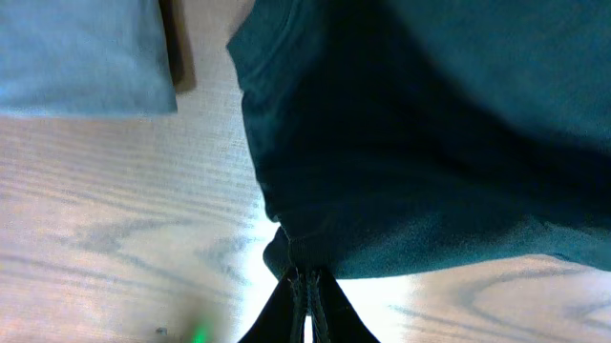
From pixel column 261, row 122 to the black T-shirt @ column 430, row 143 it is 4.1 inches.
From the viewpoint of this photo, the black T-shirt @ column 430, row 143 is 7.5 inches away.
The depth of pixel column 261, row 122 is 7.5 inches.
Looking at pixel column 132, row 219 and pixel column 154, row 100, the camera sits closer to pixel column 154, row 100.
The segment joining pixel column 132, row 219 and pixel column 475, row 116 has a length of 10.0 inches.
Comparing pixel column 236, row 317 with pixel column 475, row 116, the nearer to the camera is pixel column 475, row 116.
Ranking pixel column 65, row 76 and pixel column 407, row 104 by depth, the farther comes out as pixel column 407, row 104.
